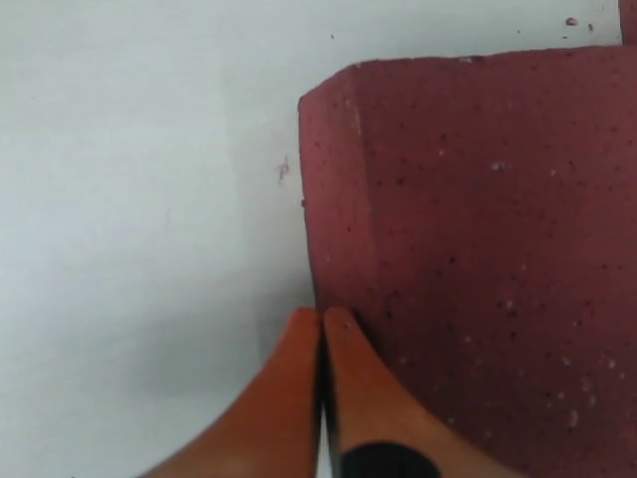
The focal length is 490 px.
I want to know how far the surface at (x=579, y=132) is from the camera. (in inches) about 4.6 inches
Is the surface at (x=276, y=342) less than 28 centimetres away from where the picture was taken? yep
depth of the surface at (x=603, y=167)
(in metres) about 0.120 metres
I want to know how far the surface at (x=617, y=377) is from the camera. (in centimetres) about 12.6 centimetres
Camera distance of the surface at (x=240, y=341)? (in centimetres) about 14.6 centimetres
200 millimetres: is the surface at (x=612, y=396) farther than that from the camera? nope
